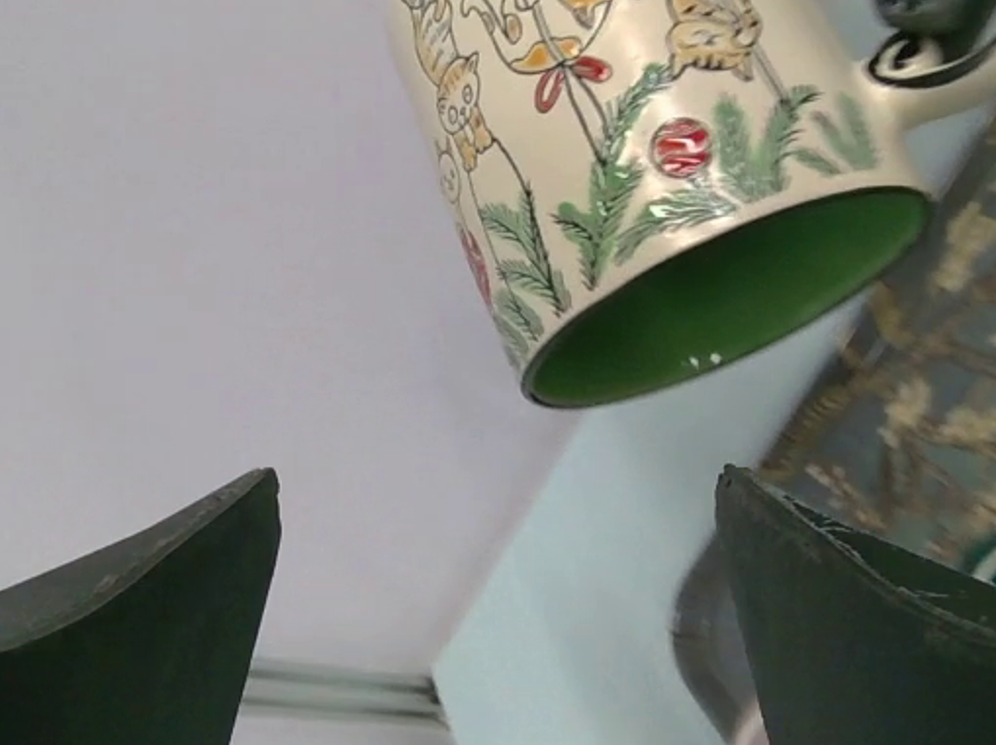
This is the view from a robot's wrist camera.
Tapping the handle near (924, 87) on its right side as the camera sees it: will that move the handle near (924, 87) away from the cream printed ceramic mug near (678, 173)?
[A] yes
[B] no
B
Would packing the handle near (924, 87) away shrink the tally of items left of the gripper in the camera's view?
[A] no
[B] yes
A
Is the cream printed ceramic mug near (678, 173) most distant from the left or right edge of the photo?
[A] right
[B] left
B
